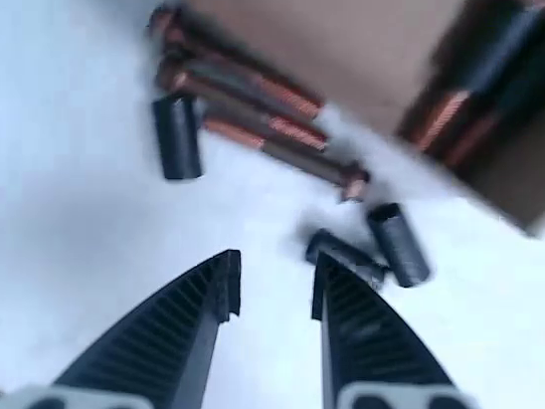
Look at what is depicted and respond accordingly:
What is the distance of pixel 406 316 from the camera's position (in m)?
0.208

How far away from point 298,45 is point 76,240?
0.129 metres

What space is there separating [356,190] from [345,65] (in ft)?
0.163

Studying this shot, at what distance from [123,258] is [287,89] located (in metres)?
0.106

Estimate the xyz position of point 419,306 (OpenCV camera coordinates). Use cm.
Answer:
(6.7, 4.7, 20.6)

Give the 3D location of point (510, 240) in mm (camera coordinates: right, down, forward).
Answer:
(103, 16, 196)

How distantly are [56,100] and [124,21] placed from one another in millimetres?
44

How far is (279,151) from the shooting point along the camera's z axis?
177 millimetres

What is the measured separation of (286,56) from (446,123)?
0.221ft

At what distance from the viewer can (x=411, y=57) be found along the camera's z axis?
175mm

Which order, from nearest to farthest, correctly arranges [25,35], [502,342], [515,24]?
[515,24] → [25,35] → [502,342]

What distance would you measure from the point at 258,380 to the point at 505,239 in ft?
0.433

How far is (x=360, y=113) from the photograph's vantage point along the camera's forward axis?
0.182m

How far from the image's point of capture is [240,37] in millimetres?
174

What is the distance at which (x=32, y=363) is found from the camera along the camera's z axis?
22.2 cm

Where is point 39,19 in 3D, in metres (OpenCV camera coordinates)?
(-0.093, -0.074, 0.178)

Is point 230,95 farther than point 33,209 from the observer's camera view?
No

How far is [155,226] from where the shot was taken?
0.200 meters

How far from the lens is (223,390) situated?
0.223 meters

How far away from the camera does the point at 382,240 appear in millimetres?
184

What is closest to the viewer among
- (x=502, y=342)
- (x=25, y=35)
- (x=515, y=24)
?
(x=515, y=24)

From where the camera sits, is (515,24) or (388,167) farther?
(388,167)
